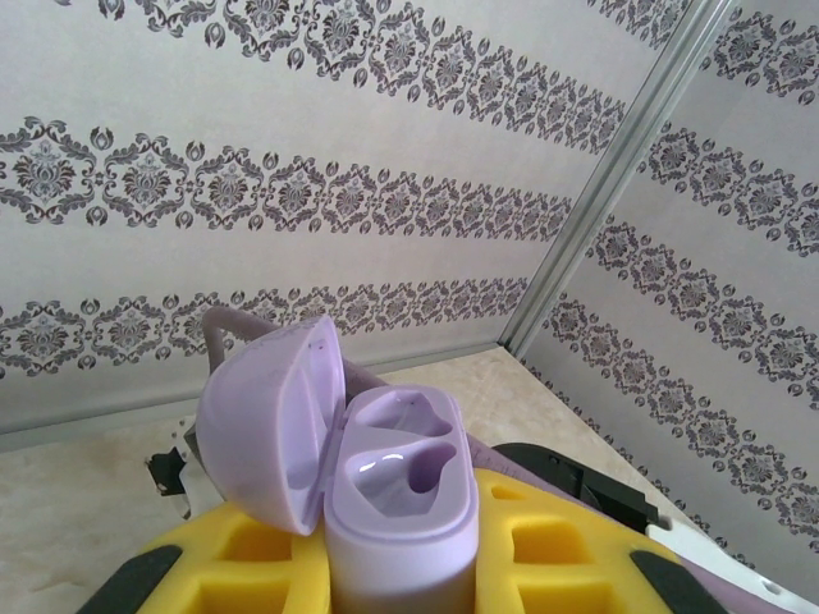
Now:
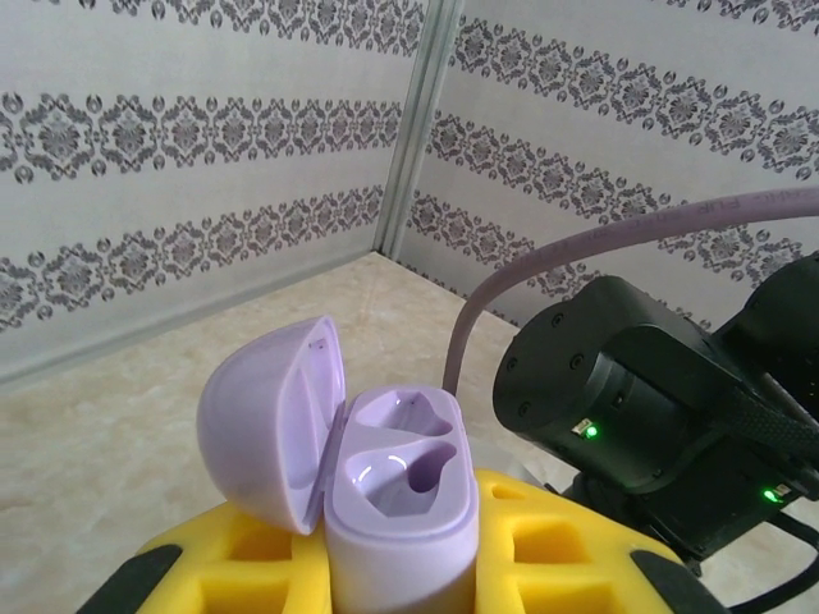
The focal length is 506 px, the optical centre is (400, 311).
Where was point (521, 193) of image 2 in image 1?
[690, 329]
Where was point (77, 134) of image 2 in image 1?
[245, 188]
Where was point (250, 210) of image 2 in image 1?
[389, 284]
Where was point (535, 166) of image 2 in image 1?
[717, 304]
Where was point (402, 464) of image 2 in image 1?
moved
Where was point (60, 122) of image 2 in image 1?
[233, 174]
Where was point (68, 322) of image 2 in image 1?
[179, 366]
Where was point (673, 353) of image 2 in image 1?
moved
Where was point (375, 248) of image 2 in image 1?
[502, 342]
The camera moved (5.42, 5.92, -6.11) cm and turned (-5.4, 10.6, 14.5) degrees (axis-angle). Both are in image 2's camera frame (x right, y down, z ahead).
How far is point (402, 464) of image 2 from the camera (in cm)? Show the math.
In image 1: it moved, so can't triangulate
Depth ~ 7.7 cm
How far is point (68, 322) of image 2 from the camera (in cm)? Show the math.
In image 1: (179, 366)
Lens distortion: small
Corrected for the turn = (179, 366) rotated by (5.4, -10.6, -14.5) degrees = (78, 393)
Shift in y = 393 - 322 = 71 px
Pixels from centre = 393 - 311 = 82 px
Depth = (focal length * move down - pixels from centre * move ahead) / shift = (506 * 5.92 - 82 * (-6.11)) / 71 = (2995.52 - (-501.02)) / 71 = 3496.54 / 71 = 49.2 cm
